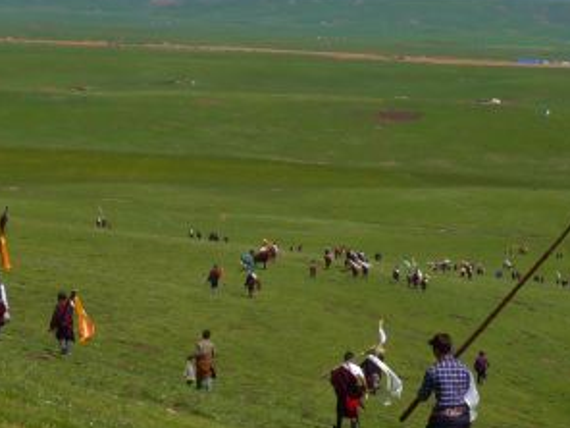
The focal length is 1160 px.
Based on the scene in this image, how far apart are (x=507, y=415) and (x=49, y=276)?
22.8 m

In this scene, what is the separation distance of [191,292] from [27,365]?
2324cm

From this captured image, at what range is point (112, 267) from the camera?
62.3m

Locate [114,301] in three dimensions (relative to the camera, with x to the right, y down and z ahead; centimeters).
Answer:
(-761, 393, 5213)

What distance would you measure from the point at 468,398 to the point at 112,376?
692 inches

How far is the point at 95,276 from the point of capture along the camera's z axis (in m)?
56.9

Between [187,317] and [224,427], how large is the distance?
22.2 metres

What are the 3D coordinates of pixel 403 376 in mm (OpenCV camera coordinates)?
(4956, 6811, 48375)

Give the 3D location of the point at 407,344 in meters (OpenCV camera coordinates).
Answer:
(5.81, 6.18, 54.94)

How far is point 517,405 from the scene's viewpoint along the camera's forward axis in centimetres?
4753

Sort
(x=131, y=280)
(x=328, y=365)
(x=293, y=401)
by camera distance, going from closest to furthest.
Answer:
1. (x=293, y=401)
2. (x=328, y=365)
3. (x=131, y=280)

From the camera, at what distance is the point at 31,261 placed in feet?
194

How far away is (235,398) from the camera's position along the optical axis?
126ft

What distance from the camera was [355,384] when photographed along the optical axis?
113 feet

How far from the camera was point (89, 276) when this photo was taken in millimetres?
56620

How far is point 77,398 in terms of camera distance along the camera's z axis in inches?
1058

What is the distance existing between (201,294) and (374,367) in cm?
1706

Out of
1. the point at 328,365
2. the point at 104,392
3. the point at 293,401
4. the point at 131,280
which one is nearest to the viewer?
the point at 104,392

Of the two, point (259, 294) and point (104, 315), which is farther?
point (259, 294)

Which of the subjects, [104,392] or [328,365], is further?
[328,365]

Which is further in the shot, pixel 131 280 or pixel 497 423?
pixel 131 280

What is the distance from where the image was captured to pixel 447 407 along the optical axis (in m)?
20.7

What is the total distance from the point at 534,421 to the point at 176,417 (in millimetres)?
21215
